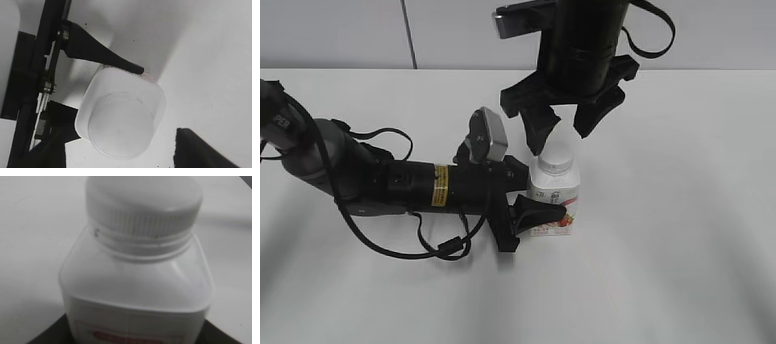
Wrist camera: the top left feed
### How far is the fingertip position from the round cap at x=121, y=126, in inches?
0.6 inches

